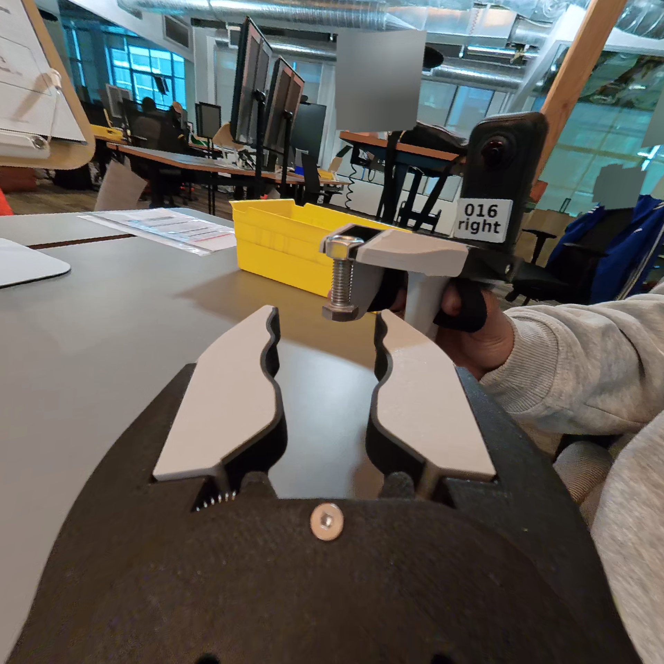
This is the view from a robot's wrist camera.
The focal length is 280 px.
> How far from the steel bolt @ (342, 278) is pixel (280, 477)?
0.137 m.
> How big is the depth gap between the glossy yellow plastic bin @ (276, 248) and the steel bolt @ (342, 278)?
0.295 m.
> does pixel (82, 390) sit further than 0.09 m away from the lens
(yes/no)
Yes.
